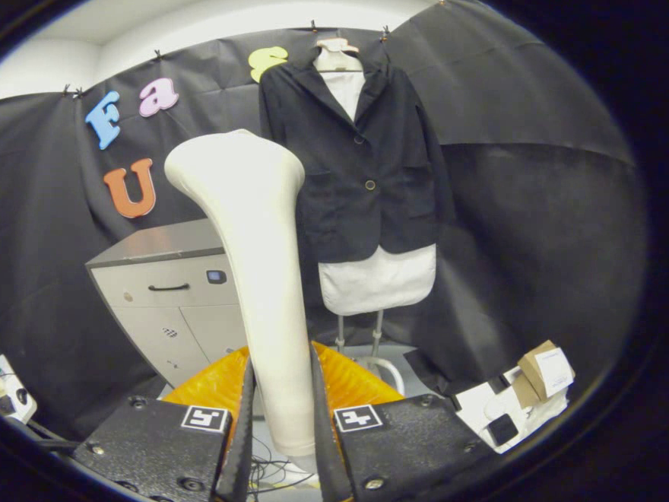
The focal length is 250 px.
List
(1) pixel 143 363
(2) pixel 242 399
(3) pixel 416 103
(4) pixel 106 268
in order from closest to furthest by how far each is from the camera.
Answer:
1. (2) pixel 242 399
2. (4) pixel 106 268
3. (3) pixel 416 103
4. (1) pixel 143 363

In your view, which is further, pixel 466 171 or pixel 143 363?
pixel 143 363

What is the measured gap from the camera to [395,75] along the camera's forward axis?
0.497m

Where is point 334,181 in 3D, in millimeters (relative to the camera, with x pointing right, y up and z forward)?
(5, 182, 543)

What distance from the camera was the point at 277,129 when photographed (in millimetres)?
507

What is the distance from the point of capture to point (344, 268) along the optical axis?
2.012 ft

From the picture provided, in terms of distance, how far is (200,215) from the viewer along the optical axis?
941 millimetres

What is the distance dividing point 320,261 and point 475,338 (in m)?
0.879

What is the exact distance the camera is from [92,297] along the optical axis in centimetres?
69.6

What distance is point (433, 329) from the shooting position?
3.720ft

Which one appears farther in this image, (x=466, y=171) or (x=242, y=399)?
(x=466, y=171)

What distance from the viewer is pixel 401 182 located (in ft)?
1.871

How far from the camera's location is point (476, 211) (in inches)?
30.86

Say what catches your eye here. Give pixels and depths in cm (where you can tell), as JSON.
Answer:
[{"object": "cream-white garment steamer", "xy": [259, 272]}, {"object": "dark blazer", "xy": [360, 165], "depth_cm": 54.2}, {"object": "white mannequin torso", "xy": [378, 278], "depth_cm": 63.1}, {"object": "grey cabinet", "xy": [168, 288], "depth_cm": 45.9}]

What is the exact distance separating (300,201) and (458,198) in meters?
0.650

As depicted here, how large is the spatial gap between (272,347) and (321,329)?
109.0 centimetres

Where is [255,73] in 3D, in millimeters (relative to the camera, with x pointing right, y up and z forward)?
(-281, 865, 724)

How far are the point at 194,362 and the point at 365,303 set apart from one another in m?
0.542
